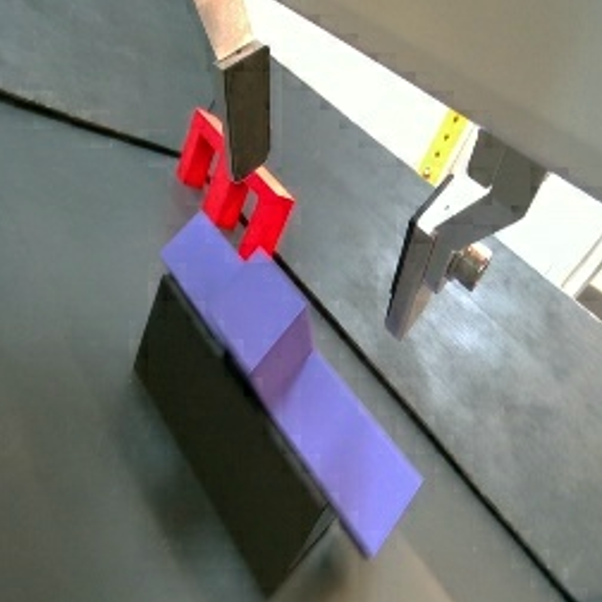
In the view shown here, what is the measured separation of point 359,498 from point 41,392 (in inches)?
5.86

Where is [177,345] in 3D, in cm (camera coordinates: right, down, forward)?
(-6.4, 1.7, 19.2)

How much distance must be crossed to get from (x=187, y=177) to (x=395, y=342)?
0.935 ft

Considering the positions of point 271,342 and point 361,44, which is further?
point 271,342

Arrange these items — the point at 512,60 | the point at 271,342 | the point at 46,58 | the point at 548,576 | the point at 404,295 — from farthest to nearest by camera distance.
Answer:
the point at 46,58, the point at 548,576, the point at 271,342, the point at 404,295, the point at 512,60

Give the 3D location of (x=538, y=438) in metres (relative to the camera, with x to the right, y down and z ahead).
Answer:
(0.218, 0.095, 0.343)

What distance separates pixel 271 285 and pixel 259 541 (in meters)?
0.09

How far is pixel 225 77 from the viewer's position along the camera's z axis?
0.13 meters

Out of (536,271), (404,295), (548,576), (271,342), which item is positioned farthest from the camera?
(536,271)

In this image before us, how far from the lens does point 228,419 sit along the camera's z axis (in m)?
0.17

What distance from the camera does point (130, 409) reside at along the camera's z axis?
19.2 centimetres

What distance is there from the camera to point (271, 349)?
14.3 cm

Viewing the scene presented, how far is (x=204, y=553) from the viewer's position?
0.16m

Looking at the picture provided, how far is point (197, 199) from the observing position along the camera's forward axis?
0.44 metres

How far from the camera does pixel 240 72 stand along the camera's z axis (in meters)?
0.14

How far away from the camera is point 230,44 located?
136 mm

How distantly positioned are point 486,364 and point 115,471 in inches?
13.37

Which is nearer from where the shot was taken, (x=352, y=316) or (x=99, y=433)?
(x=99, y=433)

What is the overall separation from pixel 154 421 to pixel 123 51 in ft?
1.25

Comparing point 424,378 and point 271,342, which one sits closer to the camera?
point 271,342

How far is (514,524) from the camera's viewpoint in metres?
0.32

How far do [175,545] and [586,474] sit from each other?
13.81 inches

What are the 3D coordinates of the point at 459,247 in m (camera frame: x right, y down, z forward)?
(0.043, -0.011, 0.101)
